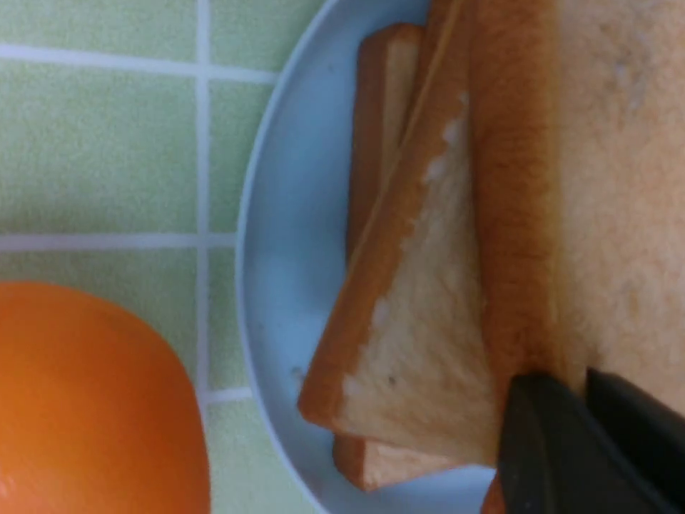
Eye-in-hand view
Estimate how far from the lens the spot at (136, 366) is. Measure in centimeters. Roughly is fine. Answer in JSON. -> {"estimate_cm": 11}
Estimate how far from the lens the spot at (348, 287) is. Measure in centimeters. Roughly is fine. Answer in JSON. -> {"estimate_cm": 13}
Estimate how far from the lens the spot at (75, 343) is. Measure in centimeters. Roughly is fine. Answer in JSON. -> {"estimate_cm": 10}
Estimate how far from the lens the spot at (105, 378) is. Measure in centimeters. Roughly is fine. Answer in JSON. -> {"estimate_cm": 10}
